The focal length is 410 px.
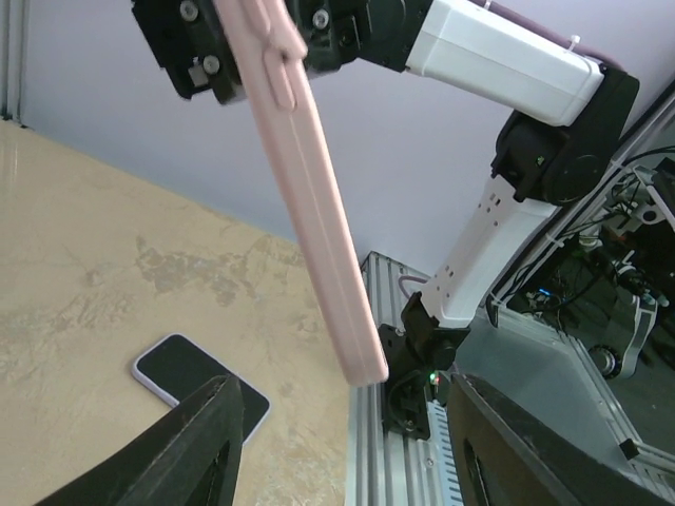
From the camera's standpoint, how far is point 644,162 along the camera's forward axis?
73.7cm

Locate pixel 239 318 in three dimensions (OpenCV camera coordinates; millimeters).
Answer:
(-139, 91, 578)

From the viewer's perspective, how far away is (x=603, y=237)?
1585 millimetres

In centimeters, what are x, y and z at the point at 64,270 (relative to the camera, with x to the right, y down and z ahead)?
(-34.0, 2.0, 50.6)

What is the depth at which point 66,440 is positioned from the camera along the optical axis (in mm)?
368

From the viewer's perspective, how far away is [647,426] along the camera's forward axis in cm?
244.6

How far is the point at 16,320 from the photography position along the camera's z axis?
0.430 metres

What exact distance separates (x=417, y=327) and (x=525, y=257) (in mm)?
437

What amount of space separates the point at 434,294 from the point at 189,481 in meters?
0.485

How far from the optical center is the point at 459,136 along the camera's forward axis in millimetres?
752

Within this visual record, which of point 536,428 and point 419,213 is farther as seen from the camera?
point 419,213

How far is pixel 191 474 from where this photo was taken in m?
0.068

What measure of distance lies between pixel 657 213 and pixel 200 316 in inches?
36.15

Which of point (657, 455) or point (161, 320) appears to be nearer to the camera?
point (161, 320)

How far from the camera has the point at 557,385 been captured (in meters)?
0.821

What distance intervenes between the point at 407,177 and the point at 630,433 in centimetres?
65.2

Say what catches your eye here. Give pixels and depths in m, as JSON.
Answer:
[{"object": "case", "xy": [311, 200], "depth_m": 0.091}]

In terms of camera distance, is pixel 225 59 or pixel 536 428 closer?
pixel 536 428
